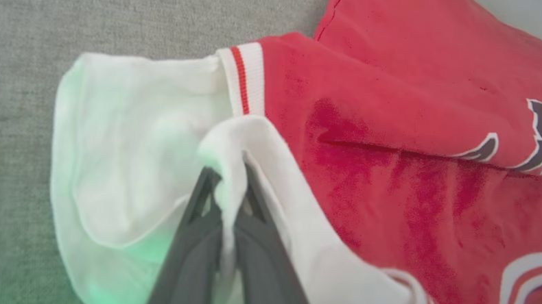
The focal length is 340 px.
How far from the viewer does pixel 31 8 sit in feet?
0.349

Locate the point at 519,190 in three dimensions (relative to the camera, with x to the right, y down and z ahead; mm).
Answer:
(133, 20, 195)

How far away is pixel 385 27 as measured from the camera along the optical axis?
7.49 inches

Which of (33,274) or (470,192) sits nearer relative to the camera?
(33,274)

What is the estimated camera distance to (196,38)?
13.4 centimetres

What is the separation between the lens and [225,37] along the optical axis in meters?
0.141

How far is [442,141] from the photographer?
0.141m

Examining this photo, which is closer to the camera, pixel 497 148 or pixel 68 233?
pixel 68 233

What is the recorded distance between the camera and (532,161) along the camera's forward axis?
6.93 inches

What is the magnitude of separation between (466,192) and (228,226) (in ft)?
0.438

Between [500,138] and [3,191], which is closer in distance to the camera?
[3,191]

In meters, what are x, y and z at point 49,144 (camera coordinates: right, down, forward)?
(-0.068, -0.002, 0.096)

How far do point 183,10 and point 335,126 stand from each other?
81 millimetres

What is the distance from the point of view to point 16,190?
8.9 cm

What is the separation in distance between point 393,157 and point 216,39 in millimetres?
90

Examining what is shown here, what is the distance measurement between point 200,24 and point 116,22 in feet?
0.114

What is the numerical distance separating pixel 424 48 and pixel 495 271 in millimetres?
118

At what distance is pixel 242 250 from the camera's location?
0.073 meters

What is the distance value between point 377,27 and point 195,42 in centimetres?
10.8

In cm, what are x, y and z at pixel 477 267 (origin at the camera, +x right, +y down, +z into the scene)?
(8.4, 4.7, 15.0)

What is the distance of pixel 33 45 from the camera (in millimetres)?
103
